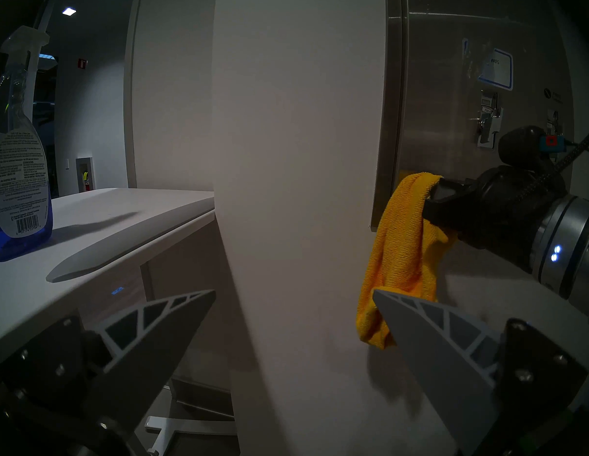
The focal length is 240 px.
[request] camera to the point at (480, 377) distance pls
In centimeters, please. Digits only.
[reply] 5.1
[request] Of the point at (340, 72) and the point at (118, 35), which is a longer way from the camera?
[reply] point at (118, 35)
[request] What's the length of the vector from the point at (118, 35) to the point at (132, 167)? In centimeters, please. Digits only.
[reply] 274.6
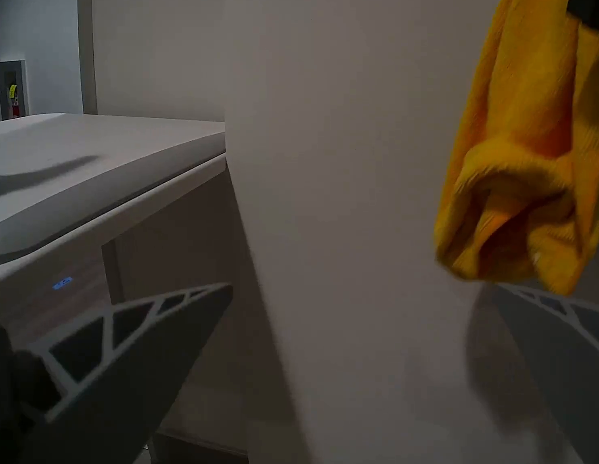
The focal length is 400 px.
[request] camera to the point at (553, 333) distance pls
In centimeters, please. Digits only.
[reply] 7.9
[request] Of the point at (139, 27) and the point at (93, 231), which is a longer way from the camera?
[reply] point at (139, 27)
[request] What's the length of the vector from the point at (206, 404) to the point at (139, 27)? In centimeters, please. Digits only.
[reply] 87.0
